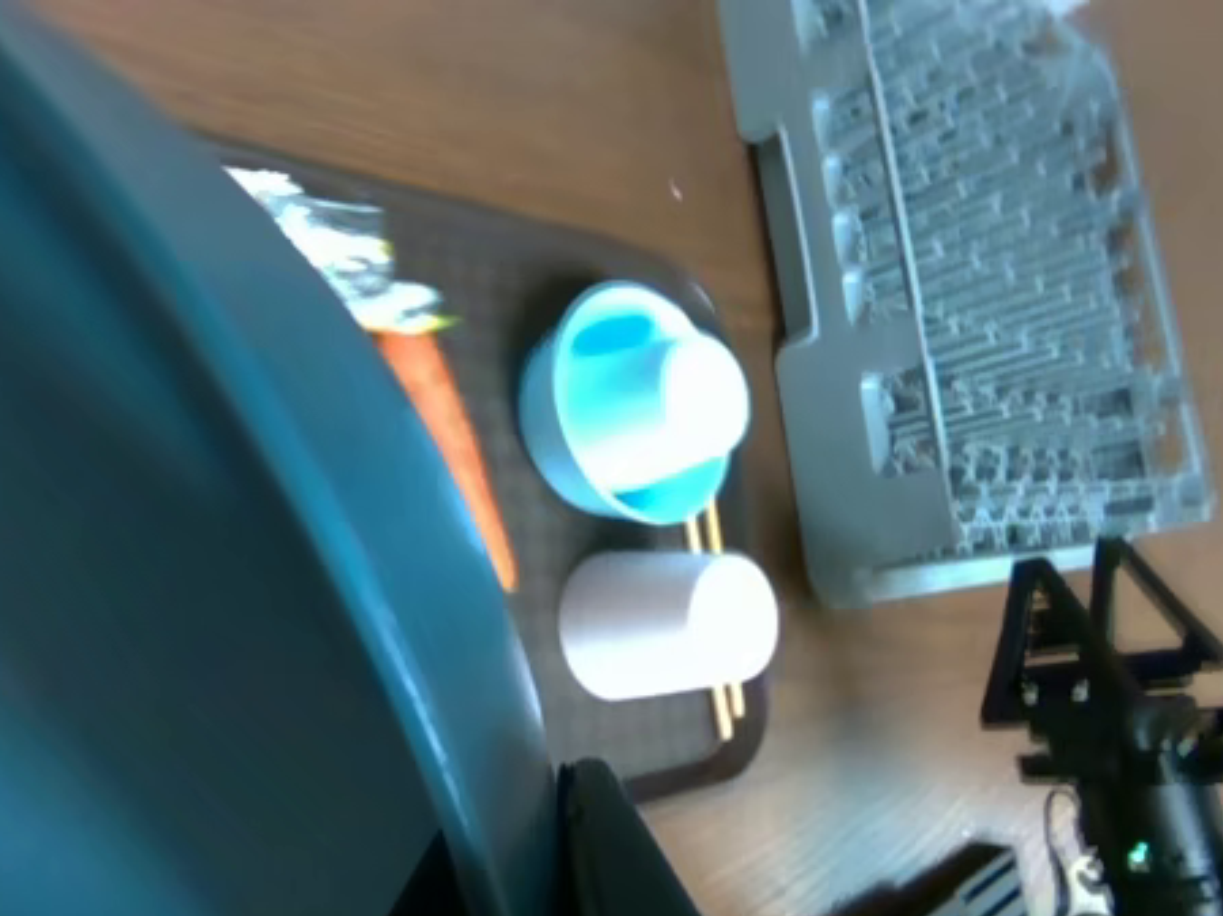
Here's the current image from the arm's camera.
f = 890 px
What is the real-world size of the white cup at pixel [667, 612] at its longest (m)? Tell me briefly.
About 0.104 m, I think.
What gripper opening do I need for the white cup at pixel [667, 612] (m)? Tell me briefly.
Probably around 0.065 m.
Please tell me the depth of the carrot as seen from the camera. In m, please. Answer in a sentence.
The carrot sits about 0.385 m away.
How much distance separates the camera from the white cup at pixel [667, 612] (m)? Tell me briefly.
About 0.399 m.
